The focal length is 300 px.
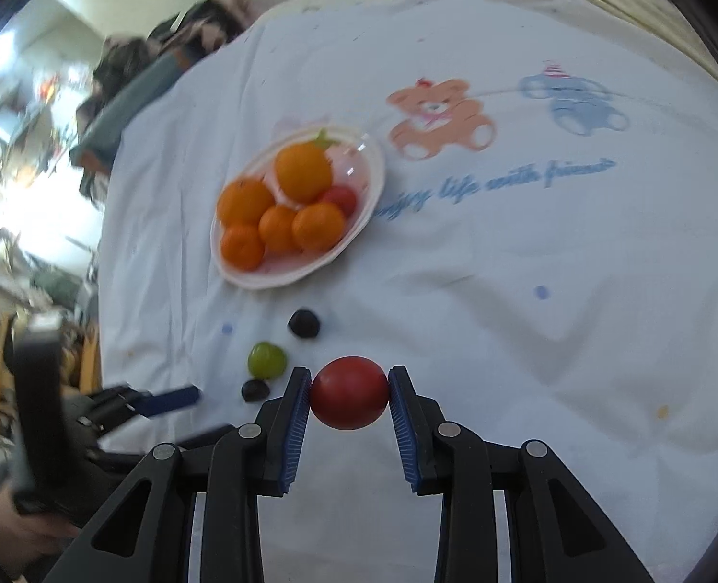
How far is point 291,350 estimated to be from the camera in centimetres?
23.4

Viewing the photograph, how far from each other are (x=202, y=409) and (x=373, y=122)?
339mm

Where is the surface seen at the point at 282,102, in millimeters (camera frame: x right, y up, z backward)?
(-112, 283, -364)

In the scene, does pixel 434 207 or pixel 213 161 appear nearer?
pixel 434 207

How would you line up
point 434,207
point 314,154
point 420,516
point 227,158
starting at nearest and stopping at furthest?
point 420,516, point 434,207, point 314,154, point 227,158

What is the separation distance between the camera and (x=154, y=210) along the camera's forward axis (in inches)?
14.89

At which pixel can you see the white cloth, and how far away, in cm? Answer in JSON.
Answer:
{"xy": [505, 317], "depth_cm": 17.8}

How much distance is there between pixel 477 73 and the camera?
0.259m

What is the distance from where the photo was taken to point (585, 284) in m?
0.159

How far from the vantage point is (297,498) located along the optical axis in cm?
17.9

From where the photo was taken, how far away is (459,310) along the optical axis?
192mm

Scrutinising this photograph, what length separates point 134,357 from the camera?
280 millimetres

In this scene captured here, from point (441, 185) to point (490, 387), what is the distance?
6.36 inches

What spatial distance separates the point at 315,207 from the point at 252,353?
0.129 metres

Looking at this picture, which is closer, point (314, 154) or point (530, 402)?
point (530, 402)

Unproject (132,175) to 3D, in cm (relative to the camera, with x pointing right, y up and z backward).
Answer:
(-39.1, 20.6, -37.1)

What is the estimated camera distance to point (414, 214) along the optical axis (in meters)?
0.230

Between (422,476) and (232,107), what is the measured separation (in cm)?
54.5
